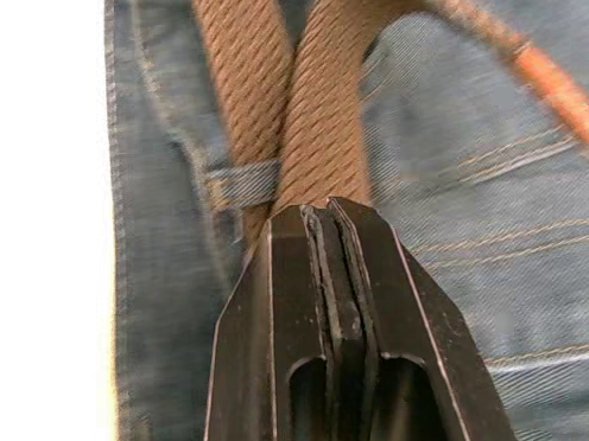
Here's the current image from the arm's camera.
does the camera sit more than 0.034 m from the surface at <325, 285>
yes
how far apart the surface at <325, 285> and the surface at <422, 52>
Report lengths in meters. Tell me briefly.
Around 0.148 m.
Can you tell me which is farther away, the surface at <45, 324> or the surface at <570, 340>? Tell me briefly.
Probably the surface at <45, 324>.
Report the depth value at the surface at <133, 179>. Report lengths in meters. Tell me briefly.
Around 0.177 m.
